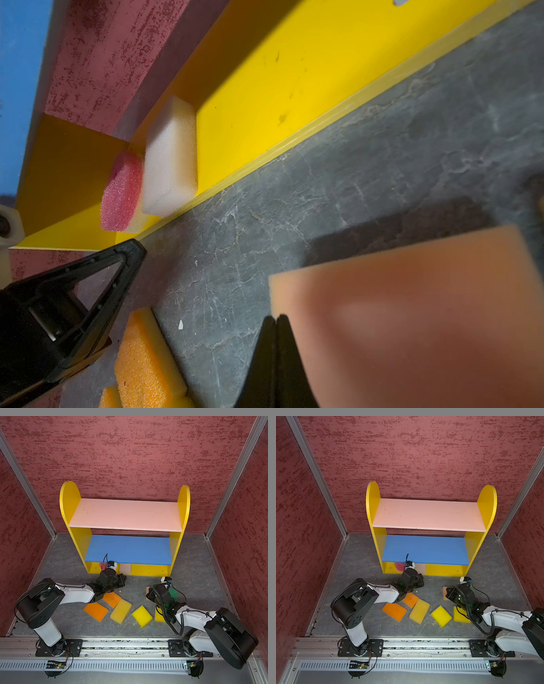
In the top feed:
[INFO] the spot at pixel (515, 33) distance from viewpoint: 96 mm.
[INFO] the spot at pixel (32, 91) depth value: 106 mm.
[INFO] estimated depth of the spot at pixel (305, 233): 150 mm.
